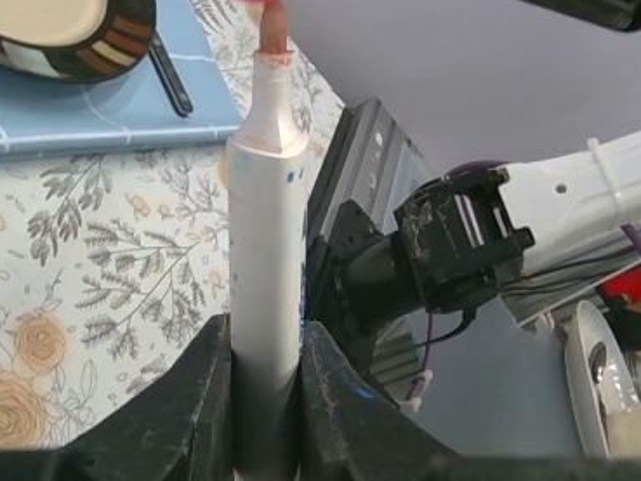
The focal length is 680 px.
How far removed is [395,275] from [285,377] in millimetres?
392

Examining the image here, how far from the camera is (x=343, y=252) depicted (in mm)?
558

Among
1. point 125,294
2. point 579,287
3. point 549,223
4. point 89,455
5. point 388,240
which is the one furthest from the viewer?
point 579,287

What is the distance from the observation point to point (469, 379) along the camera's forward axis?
668 millimetres

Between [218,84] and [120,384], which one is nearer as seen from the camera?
[120,384]

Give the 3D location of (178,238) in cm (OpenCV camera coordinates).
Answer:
(-9.1, -0.1, 42.8)

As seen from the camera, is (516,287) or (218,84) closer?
(218,84)

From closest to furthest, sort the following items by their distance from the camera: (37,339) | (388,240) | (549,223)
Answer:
(37,339) → (549,223) → (388,240)

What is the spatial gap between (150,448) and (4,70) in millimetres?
353

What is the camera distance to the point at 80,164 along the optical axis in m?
0.391

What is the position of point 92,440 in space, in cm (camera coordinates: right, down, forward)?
(-2.7, 2.4, 7.9)

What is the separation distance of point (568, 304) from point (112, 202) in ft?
2.332

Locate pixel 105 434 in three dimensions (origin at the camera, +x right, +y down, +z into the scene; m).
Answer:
(-0.026, 0.024, 0.081)

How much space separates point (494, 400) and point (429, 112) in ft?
1.037

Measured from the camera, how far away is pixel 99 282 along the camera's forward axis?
0.364 metres

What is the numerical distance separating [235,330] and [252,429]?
0.062 feet

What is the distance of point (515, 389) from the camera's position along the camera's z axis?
0.739 m

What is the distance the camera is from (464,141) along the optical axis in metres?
0.782

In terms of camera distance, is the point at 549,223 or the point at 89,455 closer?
the point at 89,455

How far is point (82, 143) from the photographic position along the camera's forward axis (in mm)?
375

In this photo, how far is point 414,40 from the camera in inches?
28.21

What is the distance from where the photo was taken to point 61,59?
0.382 metres

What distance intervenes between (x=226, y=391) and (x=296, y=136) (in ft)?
0.130
